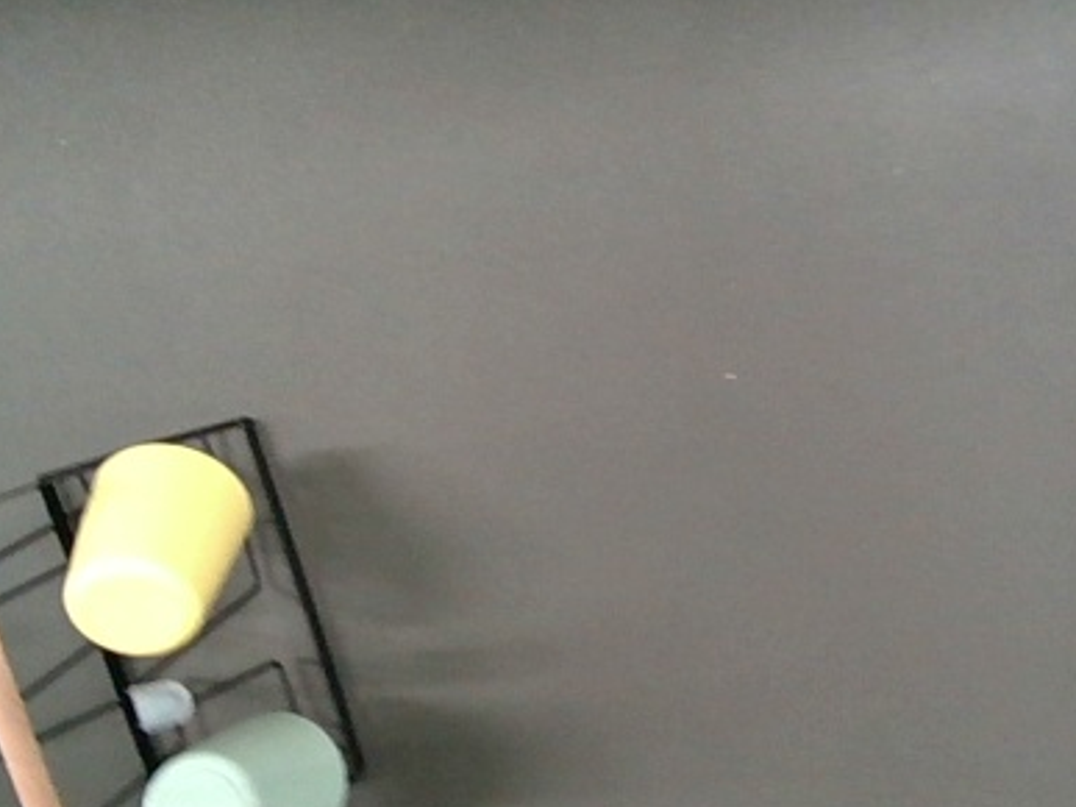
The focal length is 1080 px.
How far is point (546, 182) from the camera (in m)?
0.57
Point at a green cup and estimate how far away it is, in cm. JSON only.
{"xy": [246, 794], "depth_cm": 49.9}
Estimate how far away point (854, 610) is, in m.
0.62
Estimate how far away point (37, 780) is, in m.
0.48
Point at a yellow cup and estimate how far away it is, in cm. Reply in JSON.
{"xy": [157, 546], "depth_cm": 48.1}
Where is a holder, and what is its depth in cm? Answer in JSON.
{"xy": [296, 591], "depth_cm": 63.6}
